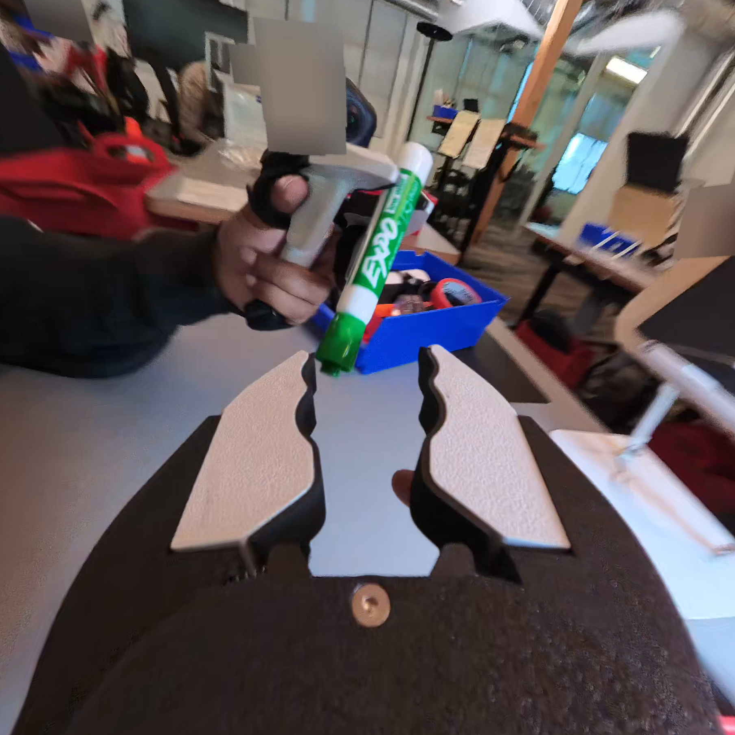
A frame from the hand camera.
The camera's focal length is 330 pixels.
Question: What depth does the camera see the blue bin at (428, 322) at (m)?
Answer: 0.459 m.

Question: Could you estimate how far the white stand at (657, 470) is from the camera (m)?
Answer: 0.440 m.

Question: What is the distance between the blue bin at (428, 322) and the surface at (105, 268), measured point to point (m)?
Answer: 0.358 m.

